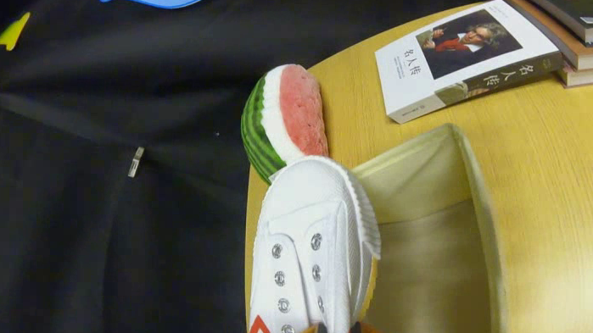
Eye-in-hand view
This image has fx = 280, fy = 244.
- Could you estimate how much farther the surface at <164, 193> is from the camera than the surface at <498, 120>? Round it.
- Approx. 25 in.
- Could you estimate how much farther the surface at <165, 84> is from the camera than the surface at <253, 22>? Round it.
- Approx. 5 in.
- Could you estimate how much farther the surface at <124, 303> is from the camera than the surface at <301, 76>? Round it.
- Approx. 5 in.
